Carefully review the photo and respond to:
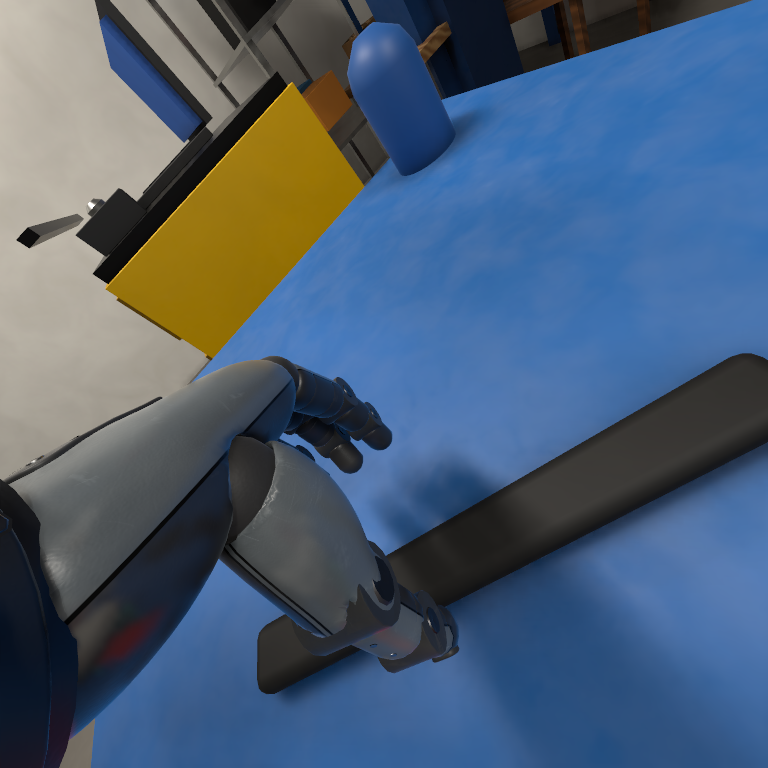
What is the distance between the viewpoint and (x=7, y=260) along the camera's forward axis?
2.092 m

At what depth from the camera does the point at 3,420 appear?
2374 mm

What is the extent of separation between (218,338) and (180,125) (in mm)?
589

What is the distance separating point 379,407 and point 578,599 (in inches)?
6.94

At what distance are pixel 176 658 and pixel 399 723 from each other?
200mm

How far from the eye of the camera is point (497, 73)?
1556 mm

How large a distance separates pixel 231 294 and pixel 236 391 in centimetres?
86.0

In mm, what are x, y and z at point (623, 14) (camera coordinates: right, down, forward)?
(1309, -2020, 1980)

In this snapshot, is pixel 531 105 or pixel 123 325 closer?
pixel 531 105

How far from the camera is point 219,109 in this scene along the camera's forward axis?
230.7cm

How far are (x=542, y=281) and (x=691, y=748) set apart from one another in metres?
0.240

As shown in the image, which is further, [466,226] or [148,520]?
[466,226]

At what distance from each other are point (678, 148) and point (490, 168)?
17.4 cm

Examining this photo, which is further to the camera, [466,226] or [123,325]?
[123,325]

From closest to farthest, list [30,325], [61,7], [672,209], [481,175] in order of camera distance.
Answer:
1. [672,209]
2. [481,175]
3. [61,7]
4. [30,325]

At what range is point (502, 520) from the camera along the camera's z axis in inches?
6.79

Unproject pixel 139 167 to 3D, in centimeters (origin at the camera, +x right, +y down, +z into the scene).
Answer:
(-150.0, -132.8, 222.3)

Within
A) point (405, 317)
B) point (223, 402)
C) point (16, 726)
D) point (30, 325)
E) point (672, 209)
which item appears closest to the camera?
point (16, 726)

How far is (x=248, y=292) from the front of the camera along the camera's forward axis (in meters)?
0.881

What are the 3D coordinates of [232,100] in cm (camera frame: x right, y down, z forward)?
(-83.6, -156.5, 199.9)

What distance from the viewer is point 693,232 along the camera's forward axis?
21.3 centimetres

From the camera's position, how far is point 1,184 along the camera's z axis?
1966 millimetres

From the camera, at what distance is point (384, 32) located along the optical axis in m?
0.400
